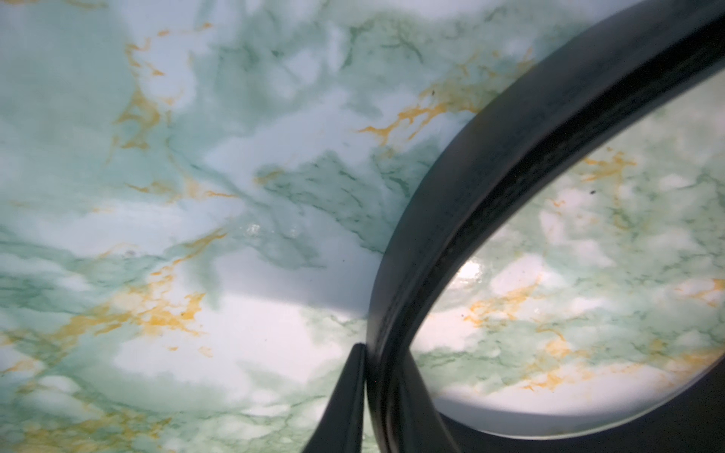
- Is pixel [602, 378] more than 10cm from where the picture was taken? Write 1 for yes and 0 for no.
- 1
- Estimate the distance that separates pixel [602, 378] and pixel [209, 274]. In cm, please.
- Roughly 19cm in a straight line.
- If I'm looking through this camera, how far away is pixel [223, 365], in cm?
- Pixel [223, 365] sits about 11cm away.
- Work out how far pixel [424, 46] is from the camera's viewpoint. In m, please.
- The depth is 0.07m.
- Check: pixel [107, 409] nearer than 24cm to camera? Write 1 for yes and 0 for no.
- 1
